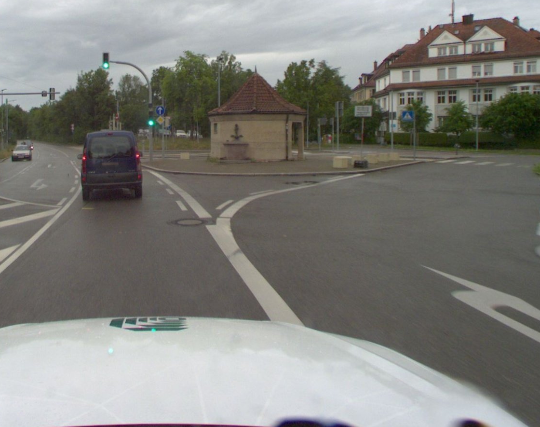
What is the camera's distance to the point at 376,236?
8.41 metres

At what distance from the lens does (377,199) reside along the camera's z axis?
1337cm

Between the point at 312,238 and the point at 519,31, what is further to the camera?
the point at 519,31

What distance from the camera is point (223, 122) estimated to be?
2508 cm

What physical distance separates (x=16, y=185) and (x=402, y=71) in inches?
2531

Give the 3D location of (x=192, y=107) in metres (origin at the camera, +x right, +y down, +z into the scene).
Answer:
(-9.47, -12.51, 55.60)

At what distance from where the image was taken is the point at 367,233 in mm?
8654

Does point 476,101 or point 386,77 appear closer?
point 476,101

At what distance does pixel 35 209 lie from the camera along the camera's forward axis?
9.98 meters

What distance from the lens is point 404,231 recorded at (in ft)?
29.7

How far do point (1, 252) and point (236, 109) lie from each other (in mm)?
19765

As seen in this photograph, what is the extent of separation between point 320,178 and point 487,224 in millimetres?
8634

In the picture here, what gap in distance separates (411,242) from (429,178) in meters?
12.5

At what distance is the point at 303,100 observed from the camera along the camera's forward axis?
50344 mm

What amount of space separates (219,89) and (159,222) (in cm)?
4522

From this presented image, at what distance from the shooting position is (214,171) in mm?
20129

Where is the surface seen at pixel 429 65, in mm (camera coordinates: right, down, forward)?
(20640, -20106, 69356)

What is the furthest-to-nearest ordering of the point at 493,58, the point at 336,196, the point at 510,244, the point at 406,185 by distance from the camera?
the point at 493,58 > the point at 406,185 > the point at 336,196 > the point at 510,244

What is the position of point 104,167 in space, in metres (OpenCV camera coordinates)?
(-4.04, -1.05, 10.89)

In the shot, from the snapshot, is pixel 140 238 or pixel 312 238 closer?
pixel 140 238

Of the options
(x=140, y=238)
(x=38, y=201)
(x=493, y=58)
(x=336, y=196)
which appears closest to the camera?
(x=140, y=238)

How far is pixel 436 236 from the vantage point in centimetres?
876

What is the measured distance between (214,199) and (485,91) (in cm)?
6433
